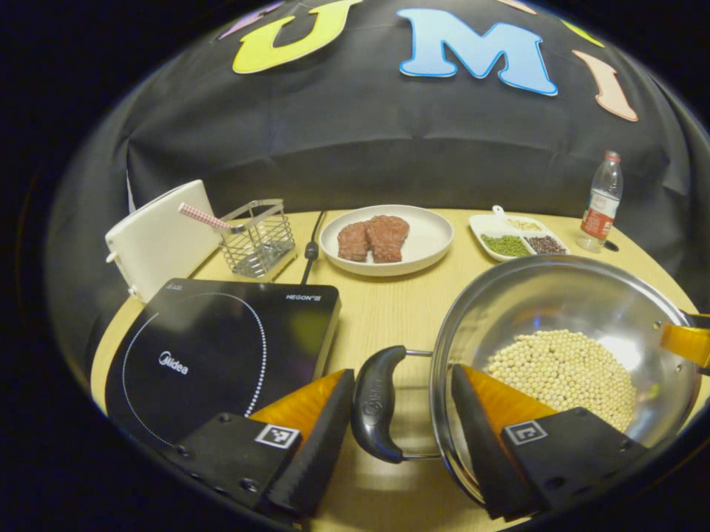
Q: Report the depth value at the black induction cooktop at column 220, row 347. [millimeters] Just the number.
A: 179
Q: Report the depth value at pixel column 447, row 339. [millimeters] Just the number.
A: 134
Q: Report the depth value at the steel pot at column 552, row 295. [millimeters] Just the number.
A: 168
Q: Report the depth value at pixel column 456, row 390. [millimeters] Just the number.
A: 108
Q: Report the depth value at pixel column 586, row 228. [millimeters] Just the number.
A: 282
